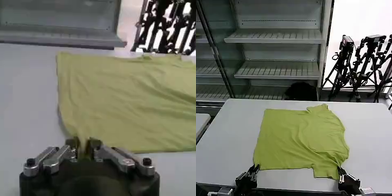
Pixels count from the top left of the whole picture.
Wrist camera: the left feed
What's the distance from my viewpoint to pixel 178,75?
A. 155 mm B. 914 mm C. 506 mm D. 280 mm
C
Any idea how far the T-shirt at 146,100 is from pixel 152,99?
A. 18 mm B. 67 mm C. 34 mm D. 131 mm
A
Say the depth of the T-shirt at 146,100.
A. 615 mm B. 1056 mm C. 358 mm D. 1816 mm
C
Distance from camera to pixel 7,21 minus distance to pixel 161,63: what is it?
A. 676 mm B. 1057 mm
A
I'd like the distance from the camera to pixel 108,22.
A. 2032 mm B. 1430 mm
B
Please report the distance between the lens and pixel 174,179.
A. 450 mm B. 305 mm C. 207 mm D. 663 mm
C
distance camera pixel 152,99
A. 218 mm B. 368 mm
B
